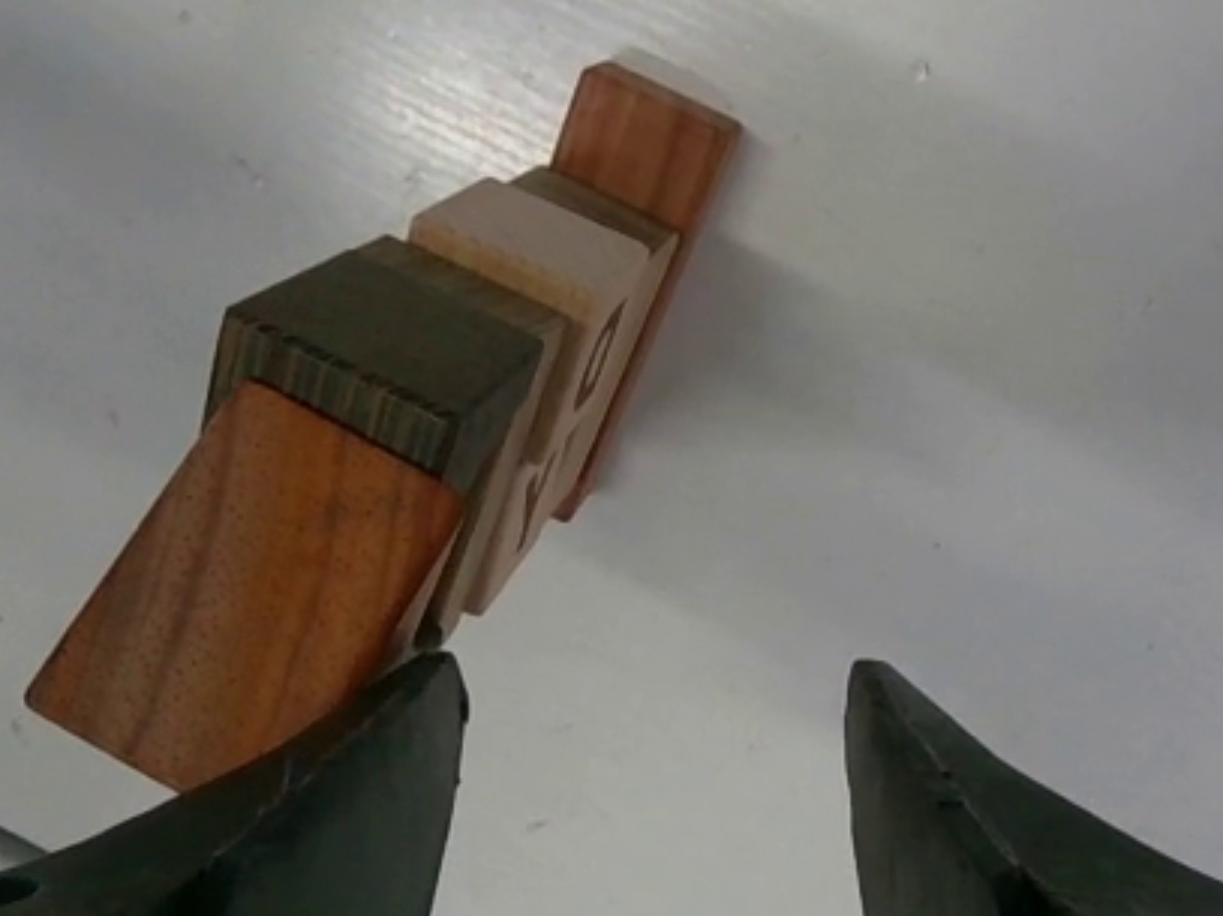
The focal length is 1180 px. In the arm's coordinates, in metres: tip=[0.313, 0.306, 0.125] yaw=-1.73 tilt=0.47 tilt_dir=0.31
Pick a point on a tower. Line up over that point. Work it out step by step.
Tower: pixel (413, 454)
Spot straight below the gripper: (790, 394)
Offset right in the image ≈ -0.024 m
Offset up in the image ≈ 0.033 m (measured parallel to the ground, though from here the point appears below the landing spot)
Image right, in the arm's axes = (cos(yaw), sin(yaw)) = (cos(-1.73), sin(-1.73)) = (-0.159, -0.987)
Image up, in the arm's axes = (-sin(yaw), cos(yaw)) = (0.987, -0.159)
Move = offset right * image right + offset up * image up = -0.024 * (-0.159, -0.987) + 0.033 * (0.987, -0.159) = (0.036, 0.018) m
Goal = tip + move = (0.313, 0.306) + (0.036, 0.018) = (0.349, 0.324) m
Length of the move = sqrt(0.036^2 + 0.018^2) = 0.040 m
Lined up before the move (within 0.02 m)? 0.040 >= 0.02, so no
